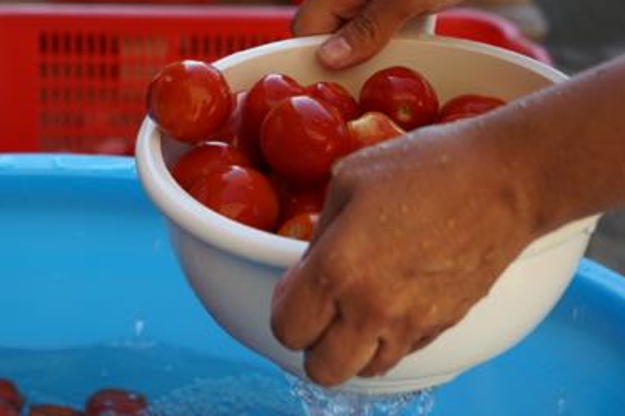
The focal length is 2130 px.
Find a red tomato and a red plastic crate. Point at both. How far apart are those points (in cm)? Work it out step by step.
Red tomato: at (239, 196), depth ~ 116.3 cm
Red plastic crate: at (97, 71), depth ~ 209.3 cm
Offset across the image ~ 19.3 cm
Depth offset = 209.3 - 116.3 = 93.0 cm
Distance = sqrt(offset across the image**2 + depth offset**2) = sqrt(19.3**2 + 93.0**2) = 95.0 cm
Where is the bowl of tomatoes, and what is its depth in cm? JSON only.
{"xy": [286, 156], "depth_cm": 119.3}
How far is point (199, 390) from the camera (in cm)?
168.1
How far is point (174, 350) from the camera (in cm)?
172.8
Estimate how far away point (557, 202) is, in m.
1.030
